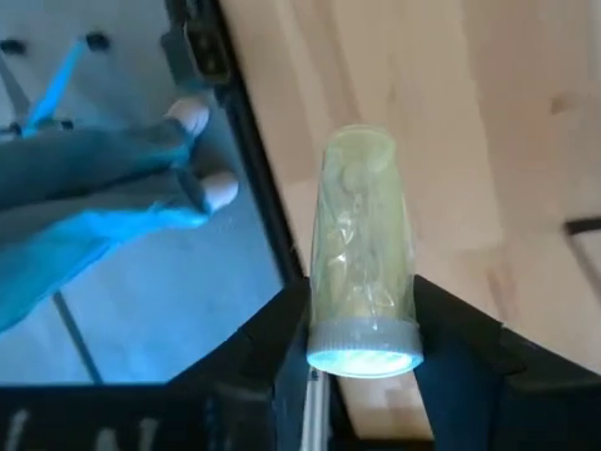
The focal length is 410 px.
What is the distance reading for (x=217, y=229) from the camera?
1476mm

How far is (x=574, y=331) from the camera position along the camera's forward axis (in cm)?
32.5

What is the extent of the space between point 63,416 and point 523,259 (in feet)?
1.161

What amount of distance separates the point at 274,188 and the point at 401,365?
0.318m

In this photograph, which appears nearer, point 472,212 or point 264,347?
point 264,347

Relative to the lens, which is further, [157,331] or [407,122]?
[157,331]

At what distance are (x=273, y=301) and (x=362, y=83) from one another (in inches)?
11.14

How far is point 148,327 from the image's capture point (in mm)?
1789

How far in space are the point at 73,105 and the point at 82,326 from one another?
101.8 cm

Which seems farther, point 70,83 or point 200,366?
point 70,83

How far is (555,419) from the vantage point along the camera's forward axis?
0.160ft

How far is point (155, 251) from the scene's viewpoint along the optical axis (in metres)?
1.624

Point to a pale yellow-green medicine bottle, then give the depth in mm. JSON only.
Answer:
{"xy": [362, 256], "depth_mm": 95}

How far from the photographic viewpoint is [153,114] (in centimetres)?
141.8

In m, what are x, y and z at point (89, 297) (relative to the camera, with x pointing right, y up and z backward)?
(-0.938, -0.322, -1.865)

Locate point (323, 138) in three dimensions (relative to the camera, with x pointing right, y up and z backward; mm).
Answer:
(21, 77, -360)

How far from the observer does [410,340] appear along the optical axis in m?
0.085

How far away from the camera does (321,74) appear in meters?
0.342
